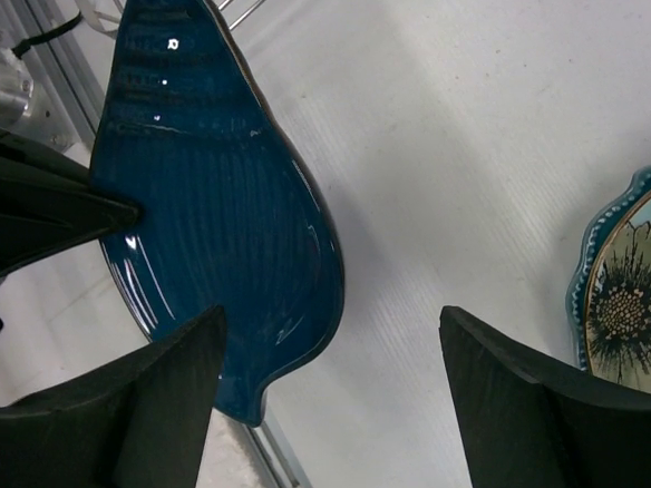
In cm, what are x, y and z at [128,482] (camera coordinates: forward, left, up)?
(7.9, 3.6, -4.4)

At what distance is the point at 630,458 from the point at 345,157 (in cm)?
30.3

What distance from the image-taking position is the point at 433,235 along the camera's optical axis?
321 millimetres

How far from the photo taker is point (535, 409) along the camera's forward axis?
0.248 feet

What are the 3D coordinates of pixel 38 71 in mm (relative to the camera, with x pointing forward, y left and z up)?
(428, 277, 166)

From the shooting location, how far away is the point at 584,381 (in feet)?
0.261

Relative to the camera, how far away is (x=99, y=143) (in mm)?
219

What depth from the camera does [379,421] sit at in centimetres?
34.0

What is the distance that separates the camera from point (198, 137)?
197mm

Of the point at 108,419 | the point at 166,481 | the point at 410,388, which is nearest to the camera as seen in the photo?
the point at 108,419

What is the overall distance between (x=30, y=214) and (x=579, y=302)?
289mm

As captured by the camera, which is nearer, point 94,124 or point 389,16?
point 389,16

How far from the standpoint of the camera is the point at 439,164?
317mm

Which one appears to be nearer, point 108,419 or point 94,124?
point 108,419

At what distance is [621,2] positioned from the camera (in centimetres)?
27.5

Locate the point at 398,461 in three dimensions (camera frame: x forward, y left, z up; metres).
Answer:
(0.337, -0.057, -0.170)

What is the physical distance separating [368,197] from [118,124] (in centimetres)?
18.3

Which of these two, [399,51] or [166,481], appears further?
[399,51]

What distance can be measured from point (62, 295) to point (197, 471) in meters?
0.391

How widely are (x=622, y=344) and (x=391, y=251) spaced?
15.7cm

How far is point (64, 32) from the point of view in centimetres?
42.3

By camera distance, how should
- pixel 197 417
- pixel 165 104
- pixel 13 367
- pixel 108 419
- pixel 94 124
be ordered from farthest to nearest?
pixel 13 367 > pixel 94 124 > pixel 165 104 > pixel 197 417 > pixel 108 419

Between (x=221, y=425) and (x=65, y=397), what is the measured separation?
33.7cm
